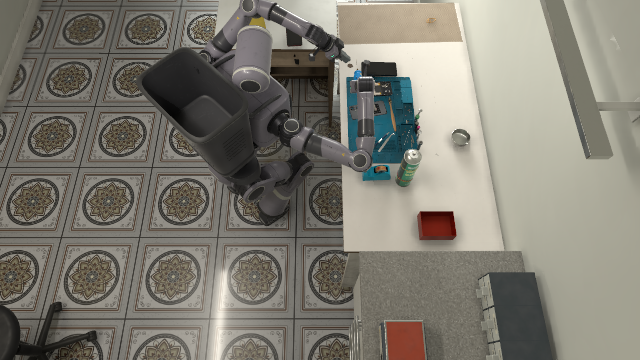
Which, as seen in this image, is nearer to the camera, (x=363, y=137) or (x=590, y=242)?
(x=590, y=242)

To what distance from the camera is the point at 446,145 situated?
1.87 meters

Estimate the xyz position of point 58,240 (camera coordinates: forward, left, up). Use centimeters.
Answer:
(245.7, 148.5, -34.3)

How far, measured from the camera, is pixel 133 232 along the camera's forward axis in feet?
8.13

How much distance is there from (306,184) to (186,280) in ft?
2.85

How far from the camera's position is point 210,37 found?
3.09 meters

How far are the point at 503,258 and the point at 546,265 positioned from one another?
17.0 cm

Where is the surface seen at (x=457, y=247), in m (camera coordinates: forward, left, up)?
(1.678, -0.533, -0.262)

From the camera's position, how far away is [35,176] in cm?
262.4

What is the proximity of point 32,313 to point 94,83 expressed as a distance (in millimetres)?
1493

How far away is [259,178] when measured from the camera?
2001 millimetres

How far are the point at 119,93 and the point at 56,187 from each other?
726 mm

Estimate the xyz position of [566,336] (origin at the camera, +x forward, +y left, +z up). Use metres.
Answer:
(1.273, -0.725, -0.460)

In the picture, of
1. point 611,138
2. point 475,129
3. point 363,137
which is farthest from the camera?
point 475,129

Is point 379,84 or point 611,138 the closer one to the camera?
point 611,138

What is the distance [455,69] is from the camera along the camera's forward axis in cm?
203.8

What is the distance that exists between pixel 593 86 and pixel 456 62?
0.96 m

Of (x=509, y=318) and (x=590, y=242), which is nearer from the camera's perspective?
(x=590, y=242)

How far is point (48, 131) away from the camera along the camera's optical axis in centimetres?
275.7

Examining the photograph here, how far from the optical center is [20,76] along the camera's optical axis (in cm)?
293.7

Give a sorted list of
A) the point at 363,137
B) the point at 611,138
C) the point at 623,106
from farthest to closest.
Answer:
the point at 363,137
the point at 611,138
the point at 623,106

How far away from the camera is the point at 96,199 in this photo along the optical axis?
256.3 centimetres

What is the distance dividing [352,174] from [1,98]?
247.3cm
